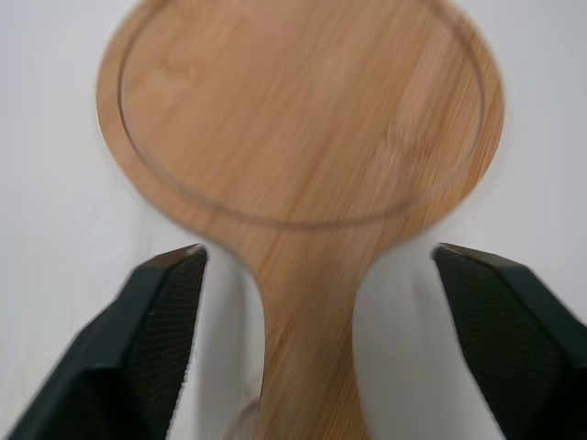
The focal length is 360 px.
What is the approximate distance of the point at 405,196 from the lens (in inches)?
5.39

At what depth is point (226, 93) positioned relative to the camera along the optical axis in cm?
15.1

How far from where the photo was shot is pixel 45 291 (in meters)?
0.13

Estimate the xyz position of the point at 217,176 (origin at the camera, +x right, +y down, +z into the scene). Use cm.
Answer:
(-2.8, -1.7, 13.7)

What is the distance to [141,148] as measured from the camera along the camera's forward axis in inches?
5.53

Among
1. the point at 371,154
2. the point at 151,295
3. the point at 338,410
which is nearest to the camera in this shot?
the point at 151,295

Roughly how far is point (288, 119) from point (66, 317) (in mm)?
111

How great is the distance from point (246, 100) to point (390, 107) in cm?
6.1

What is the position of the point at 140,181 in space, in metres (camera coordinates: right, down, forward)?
(-0.058, -0.015, 0.138)

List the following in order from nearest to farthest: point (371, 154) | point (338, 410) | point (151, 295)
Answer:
point (151, 295)
point (338, 410)
point (371, 154)

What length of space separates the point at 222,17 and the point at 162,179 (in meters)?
0.09

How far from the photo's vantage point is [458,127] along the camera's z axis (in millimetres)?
152

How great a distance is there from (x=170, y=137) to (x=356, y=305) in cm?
9.5

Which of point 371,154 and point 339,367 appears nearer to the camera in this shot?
point 339,367

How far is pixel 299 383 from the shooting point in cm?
10.7

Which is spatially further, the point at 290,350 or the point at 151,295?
the point at 290,350

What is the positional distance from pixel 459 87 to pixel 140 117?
13.8cm

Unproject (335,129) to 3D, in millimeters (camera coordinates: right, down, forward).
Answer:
(17, -37, 147)

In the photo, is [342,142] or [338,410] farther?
[342,142]

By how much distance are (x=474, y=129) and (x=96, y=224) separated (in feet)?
0.53

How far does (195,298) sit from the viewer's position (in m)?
0.09

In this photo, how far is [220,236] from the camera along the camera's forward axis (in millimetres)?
128

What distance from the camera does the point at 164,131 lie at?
0.14 metres
